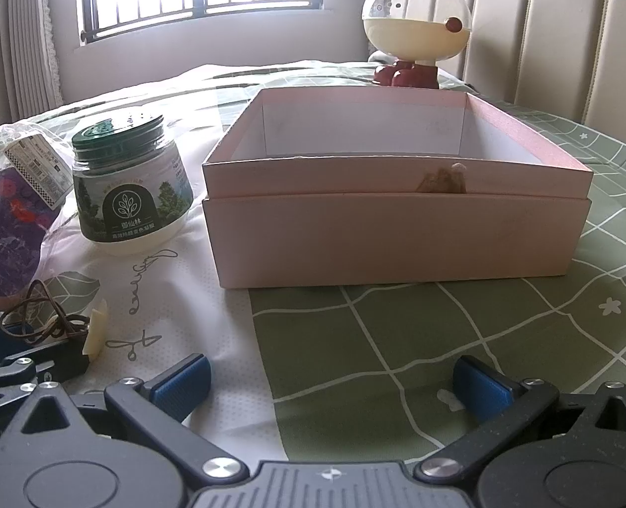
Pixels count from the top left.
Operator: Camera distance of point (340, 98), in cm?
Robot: 31.0 centimeters.
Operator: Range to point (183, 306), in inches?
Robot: 6.9 inches.
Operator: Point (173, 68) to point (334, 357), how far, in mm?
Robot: 2074 millimeters.
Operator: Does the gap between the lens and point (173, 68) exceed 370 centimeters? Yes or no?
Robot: No.
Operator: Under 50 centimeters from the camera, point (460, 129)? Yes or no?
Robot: Yes.
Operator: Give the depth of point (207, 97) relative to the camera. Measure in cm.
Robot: 64.4 centimeters.
